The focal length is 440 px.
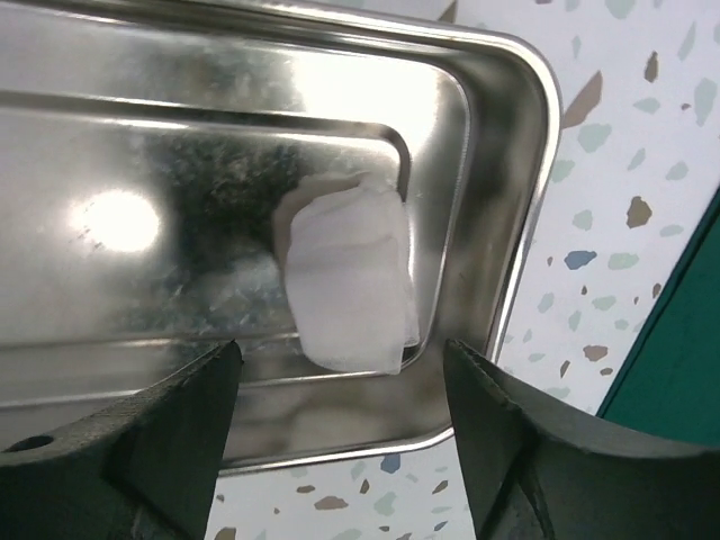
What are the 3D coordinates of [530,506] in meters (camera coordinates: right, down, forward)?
(0.029, 0.041, 0.076)

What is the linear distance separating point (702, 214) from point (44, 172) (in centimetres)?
30.7

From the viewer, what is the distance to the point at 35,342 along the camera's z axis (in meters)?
0.17

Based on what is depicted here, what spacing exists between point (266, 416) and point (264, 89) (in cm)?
13.2

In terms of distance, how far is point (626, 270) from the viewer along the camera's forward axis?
0.792 ft

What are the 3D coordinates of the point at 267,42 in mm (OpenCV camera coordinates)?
(-33, -77, 144)

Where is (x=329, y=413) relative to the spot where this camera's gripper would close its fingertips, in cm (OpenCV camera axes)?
(-0.9, 3.8, 4.6)

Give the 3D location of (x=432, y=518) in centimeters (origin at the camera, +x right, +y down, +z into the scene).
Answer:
(4.4, 16.3, 29.1)

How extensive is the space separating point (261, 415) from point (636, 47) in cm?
22.5

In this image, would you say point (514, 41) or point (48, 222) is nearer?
point (514, 41)

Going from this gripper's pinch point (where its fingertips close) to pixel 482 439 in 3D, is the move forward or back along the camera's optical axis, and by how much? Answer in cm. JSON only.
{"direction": "back", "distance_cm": 4.3}

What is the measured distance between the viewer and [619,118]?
0.648ft

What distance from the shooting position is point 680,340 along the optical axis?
0.28 metres

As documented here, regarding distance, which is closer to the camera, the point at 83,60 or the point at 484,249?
the point at 83,60

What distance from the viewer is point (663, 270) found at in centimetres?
25.0

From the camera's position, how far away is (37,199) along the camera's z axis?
14.5 cm

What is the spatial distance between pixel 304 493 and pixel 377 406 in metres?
0.09

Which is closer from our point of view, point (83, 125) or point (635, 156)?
point (83, 125)

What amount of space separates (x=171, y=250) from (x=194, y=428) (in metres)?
0.08

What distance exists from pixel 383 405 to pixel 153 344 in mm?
103

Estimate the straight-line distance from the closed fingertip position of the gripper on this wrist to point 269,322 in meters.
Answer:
0.05

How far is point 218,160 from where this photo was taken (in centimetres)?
15.6

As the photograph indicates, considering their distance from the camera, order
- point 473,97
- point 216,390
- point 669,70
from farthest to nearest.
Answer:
1. point 669,70
2. point 473,97
3. point 216,390

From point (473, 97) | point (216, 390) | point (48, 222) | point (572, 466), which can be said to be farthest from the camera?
point (473, 97)

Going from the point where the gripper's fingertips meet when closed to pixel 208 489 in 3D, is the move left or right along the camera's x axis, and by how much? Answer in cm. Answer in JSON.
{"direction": "left", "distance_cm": 3.4}

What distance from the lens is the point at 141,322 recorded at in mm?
173

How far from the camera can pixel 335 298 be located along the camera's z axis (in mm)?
181
